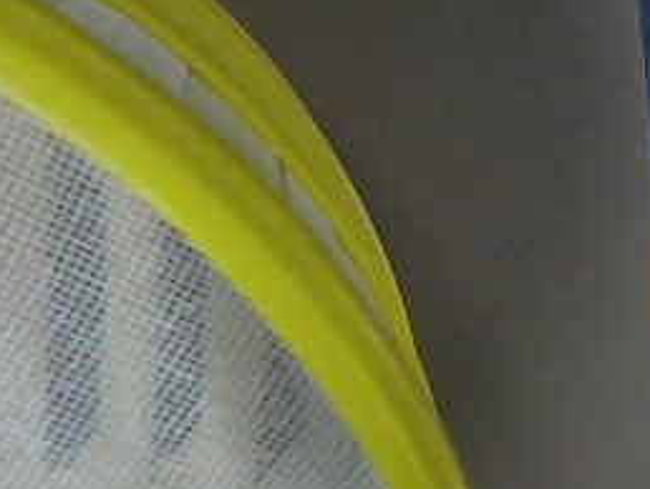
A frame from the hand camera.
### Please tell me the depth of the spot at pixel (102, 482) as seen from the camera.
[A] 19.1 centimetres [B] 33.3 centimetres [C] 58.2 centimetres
[A]

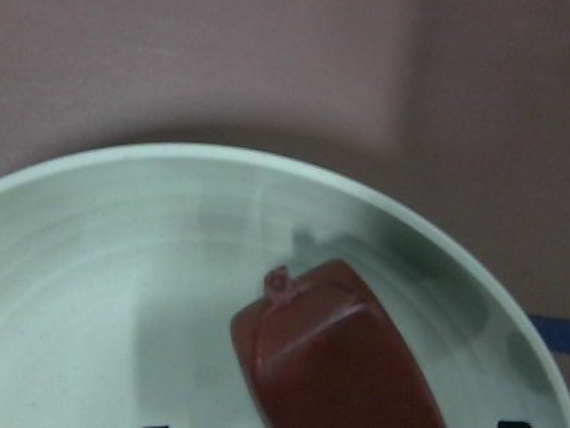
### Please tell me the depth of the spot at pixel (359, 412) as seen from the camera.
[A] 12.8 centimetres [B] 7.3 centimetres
[A]

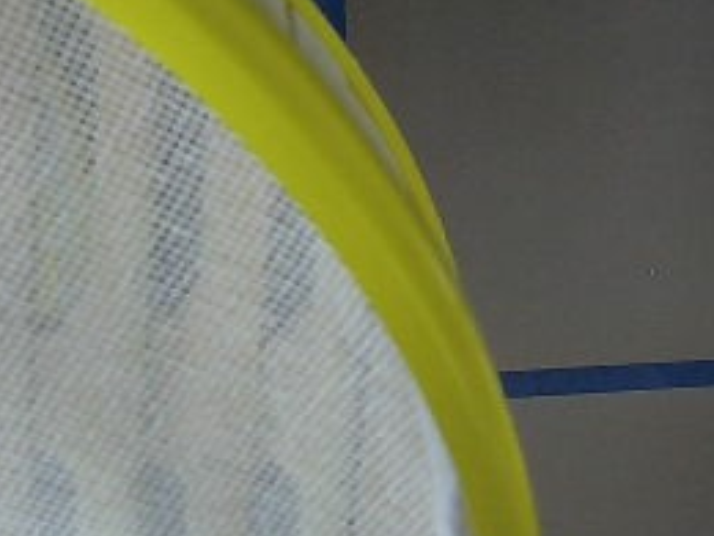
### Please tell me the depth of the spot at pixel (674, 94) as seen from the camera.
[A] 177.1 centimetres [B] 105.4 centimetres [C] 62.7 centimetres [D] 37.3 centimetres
[D]

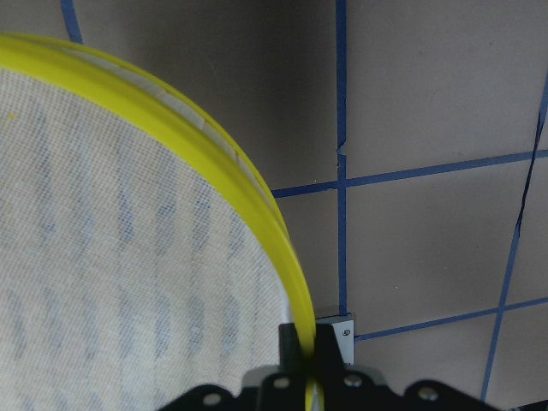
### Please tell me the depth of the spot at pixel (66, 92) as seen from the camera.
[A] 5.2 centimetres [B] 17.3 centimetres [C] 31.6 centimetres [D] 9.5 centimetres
[B]

